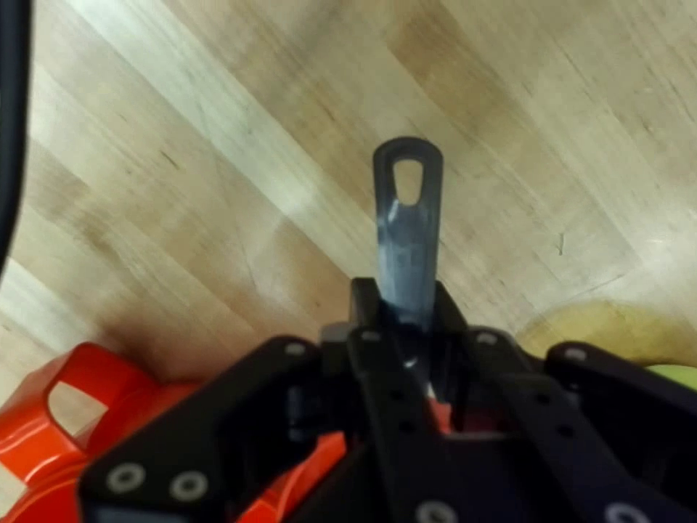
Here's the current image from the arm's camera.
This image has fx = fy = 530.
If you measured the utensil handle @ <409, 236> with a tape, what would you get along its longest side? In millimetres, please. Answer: About 53 millimetres.
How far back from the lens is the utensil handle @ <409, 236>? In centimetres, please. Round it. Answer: About 15 centimetres.
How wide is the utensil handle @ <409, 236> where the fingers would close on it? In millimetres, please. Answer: Best guess: 17 millimetres.
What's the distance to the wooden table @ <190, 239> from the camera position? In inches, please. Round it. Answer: The depth is 10 inches.
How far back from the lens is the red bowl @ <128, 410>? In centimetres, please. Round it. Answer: Estimated at 25 centimetres.
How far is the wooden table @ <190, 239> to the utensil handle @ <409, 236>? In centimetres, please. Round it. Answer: 13 centimetres or so.
